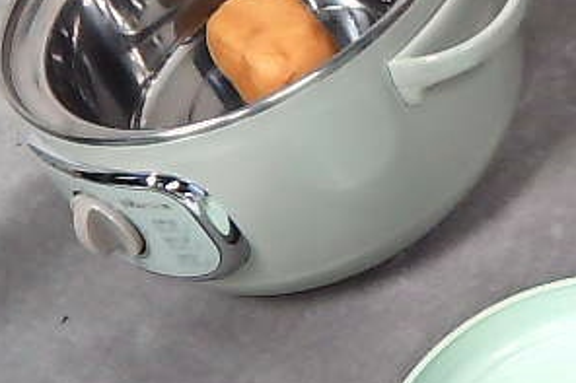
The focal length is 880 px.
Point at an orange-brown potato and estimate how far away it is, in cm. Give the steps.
Pixel: (273, 37)
Opposite edges: (223, 72), (308, 8)
Size in the image = sqrt((308 - 223)^2 + (72 - 8)^2) = 106 px
True size: about 5.5 cm
Depth = focal length * true size / size in the image = 880 * 5.5 / 106 = 45.7 cm
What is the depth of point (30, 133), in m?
0.402
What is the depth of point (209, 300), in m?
0.475
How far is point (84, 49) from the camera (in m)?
0.467
